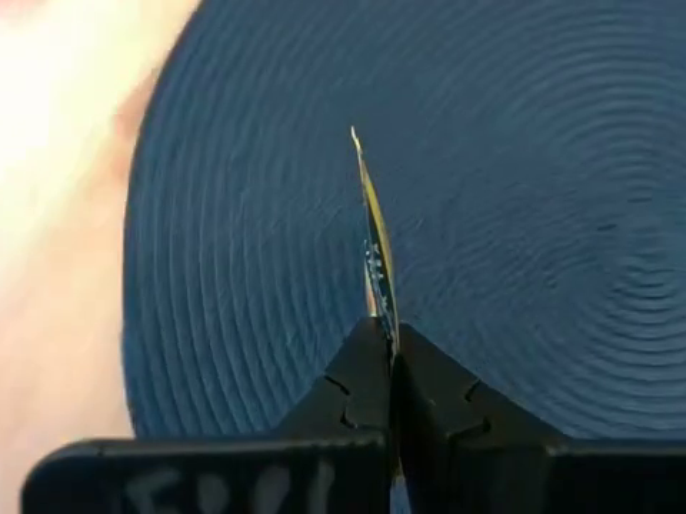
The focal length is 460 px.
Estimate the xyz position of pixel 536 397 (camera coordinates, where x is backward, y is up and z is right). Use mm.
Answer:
(-162, -50, 68)

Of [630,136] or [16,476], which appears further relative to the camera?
[630,136]

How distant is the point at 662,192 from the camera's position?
0.178 meters

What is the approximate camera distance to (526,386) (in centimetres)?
16.2

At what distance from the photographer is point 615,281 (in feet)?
0.559

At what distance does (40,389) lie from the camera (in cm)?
15.2

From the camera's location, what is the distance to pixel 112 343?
0.156m

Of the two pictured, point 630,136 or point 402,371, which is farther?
point 630,136

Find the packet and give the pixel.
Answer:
(375, 244)

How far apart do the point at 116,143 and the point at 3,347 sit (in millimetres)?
79

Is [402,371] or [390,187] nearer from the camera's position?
[402,371]

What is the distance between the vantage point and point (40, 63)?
17.1cm

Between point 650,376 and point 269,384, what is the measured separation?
13.8 cm

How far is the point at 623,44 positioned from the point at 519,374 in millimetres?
142

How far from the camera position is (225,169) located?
167 millimetres

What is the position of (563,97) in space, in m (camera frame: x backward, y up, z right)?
(-0.182, 0.063, 0.088)

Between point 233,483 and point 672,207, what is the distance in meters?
0.200

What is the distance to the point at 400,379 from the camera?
8.5 cm
